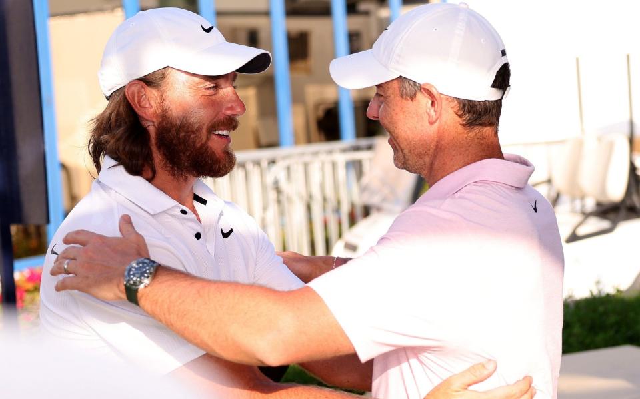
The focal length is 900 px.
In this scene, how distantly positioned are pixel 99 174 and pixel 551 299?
139 centimetres

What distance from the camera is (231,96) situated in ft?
9.70

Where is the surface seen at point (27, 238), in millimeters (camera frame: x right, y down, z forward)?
(-2692, 355, 8266)

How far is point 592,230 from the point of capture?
8117mm

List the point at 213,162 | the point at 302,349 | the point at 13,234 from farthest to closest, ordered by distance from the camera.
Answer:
the point at 13,234, the point at 213,162, the point at 302,349

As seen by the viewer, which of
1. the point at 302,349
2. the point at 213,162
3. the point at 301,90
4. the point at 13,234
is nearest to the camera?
the point at 302,349

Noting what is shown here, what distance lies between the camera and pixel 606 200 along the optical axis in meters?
8.18

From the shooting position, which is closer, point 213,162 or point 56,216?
point 213,162

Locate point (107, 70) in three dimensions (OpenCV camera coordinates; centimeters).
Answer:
(-67, -41, 283)

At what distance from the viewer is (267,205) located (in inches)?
346

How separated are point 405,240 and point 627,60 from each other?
8.86m

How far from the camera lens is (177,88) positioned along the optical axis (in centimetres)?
284

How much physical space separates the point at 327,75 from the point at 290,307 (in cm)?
856

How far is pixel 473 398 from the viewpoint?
2201mm

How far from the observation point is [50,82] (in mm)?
8234

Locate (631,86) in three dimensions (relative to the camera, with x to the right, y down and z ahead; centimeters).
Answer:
(331, -120, 956)

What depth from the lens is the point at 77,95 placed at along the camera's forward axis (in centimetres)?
857

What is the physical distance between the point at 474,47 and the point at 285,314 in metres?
0.94

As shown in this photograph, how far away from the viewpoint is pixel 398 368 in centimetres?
236

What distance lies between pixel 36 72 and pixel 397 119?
4.96 feet

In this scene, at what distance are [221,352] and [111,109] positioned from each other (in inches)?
43.8

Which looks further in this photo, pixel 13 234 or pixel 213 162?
pixel 13 234

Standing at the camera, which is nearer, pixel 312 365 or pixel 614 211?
pixel 312 365
